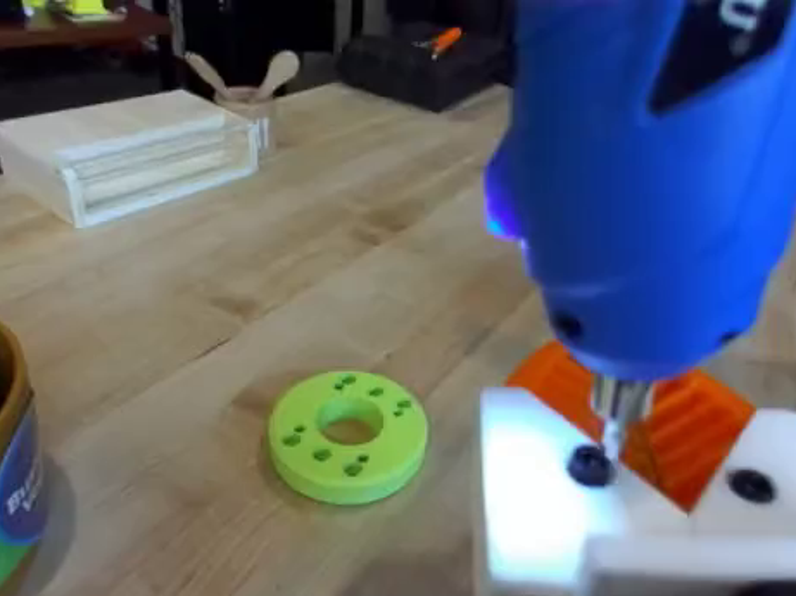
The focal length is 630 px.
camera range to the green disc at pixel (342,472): 13.2 in
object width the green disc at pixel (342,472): 3.5 in
